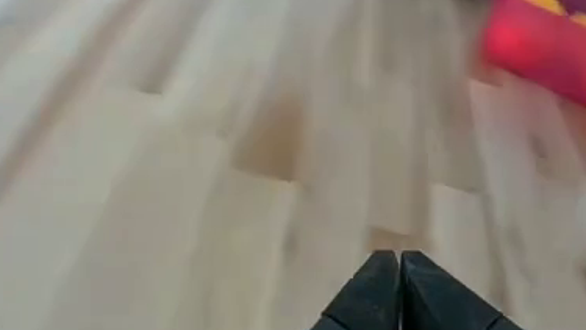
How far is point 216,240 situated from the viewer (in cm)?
26.0

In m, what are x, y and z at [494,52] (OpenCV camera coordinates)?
(0.186, -0.104, 0.451)

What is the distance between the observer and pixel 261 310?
23.7 centimetres

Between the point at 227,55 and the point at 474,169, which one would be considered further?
the point at 227,55

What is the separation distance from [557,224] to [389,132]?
0.131 metres

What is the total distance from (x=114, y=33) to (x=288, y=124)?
13.5 cm

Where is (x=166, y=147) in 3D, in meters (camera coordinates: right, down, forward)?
(-0.070, -0.009, 0.298)

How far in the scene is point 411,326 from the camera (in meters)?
0.083

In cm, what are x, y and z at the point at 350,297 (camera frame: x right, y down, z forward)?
(0.9, 2.1, 7.9)

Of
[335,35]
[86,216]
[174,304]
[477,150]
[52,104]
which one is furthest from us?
[335,35]

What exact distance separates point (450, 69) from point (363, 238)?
222mm

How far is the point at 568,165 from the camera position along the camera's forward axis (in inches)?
14.71

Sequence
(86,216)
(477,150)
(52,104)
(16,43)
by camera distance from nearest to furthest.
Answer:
(86,216) → (52,104) → (16,43) → (477,150)

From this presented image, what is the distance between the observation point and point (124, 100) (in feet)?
1.042

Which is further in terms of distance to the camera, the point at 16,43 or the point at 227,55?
the point at 227,55

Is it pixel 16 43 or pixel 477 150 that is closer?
pixel 16 43

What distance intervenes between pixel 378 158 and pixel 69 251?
0.186 metres

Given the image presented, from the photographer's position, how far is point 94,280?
0.763 ft

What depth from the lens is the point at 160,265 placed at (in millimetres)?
244

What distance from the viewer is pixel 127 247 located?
0.247m

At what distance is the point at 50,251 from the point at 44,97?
0.106 m

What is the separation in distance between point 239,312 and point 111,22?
23.7cm

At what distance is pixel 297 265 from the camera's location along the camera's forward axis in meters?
0.259
